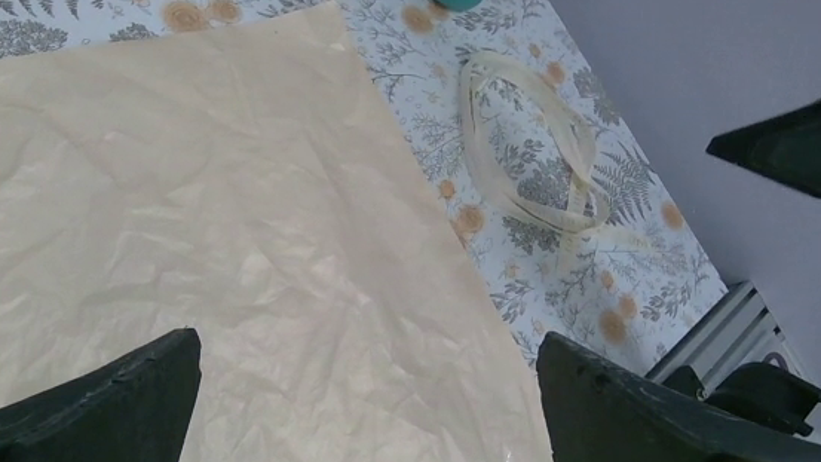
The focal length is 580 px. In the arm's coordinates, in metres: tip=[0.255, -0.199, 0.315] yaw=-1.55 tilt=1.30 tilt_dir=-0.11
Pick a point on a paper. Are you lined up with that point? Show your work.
Paper: at (100, 198)
Where the gripper would land if lowered straight down: (178, 449)
Error right in the image ≈ -0.081 m
Error up in the image ≈ 0.174 m
Image right, in the arm's axes = (cos(yaw), sin(yaw)) = (cos(-1.55), sin(-1.55)) = (0.021, -1.000)
Image up, in the arm's axes = (-sin(yaw), cos(yaw)) = (1.000, 0.021)
Move = error right * image right + error up * image up = -0.081 * (0.021, -1.000) + 0.174 * (1.000, 0.021) = (0.172, 0.085) m
New position = tip + move = (0.255, -0.199) + (0.172, 0.085) = (0.427, -0.114) m
Length of the move = sqrt(0.172^2 + 0.085^2) = 0.192 m
Lined up (within 0.02 m)? 0.192 >= 0.02, so no
